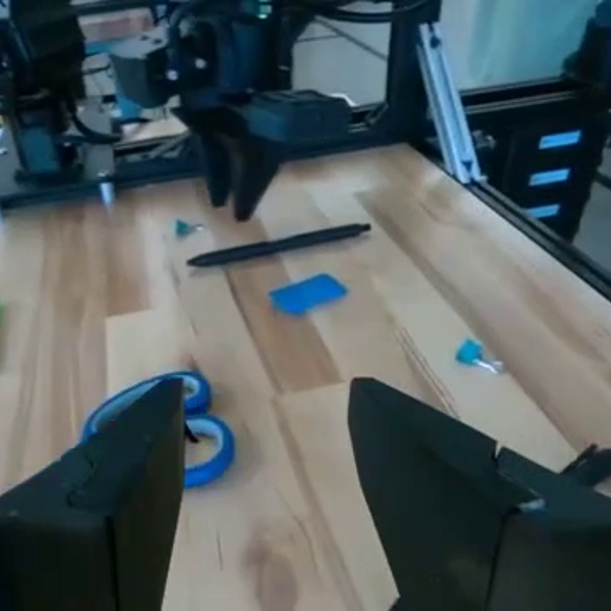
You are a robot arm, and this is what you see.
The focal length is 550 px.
The in-plane displacement between the gripper axis and the scissor handles at (223, 448) amounts to 13 millimetres left and 100 millimetres down.
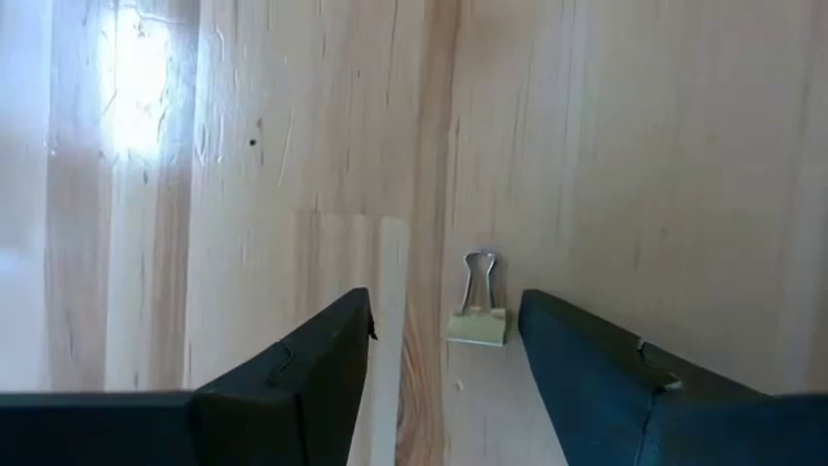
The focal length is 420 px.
The in-plane displacement between the gripper axis and the small binder clip at (475, 328) amounts to 6 millimetres right and 7 millimetres down.
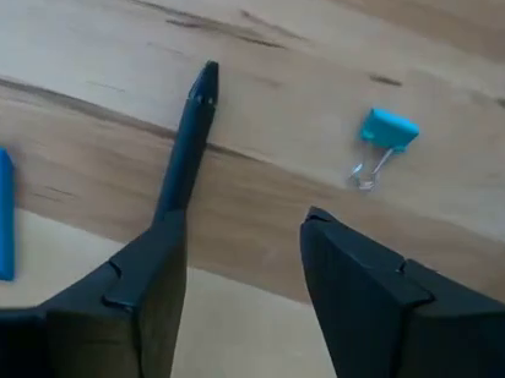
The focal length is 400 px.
The in-plane displacement between the gripper axis and the black pen at (186, 141) amounts to 18 millimetres left and 17 millimetres up.
